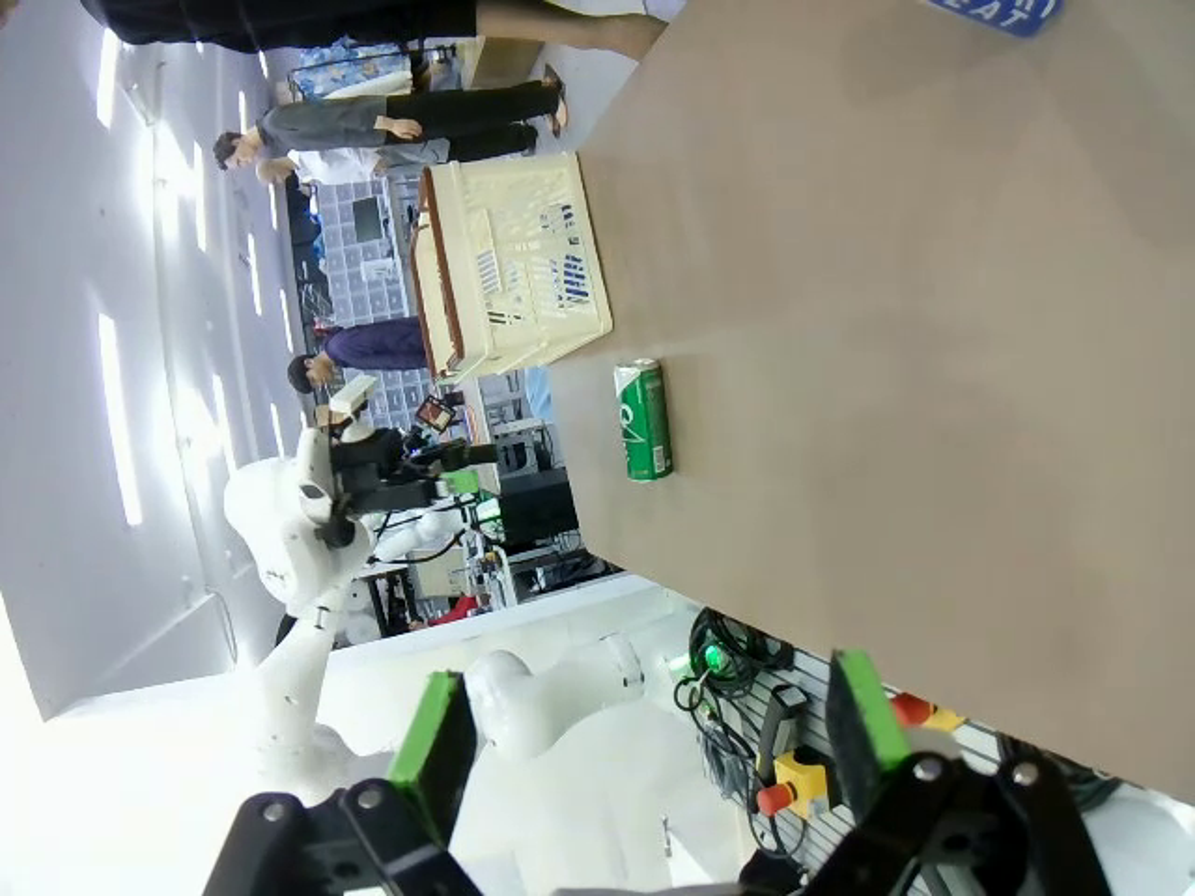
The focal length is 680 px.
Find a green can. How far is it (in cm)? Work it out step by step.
Location: (641, 378)
Opposite edges: (636, 360), (652, 480)
Size in pixels = sqrt((652 - 636)^2 + (480 - 360)^2) = 121 px
Physical size: about 13.3 cm
Depth = focal length * physical size / size in pixels = 680 * 13.3 / 121 = 74.7 cm
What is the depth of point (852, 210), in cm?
38.4
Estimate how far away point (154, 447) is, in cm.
312.3
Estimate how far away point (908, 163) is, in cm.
32.7
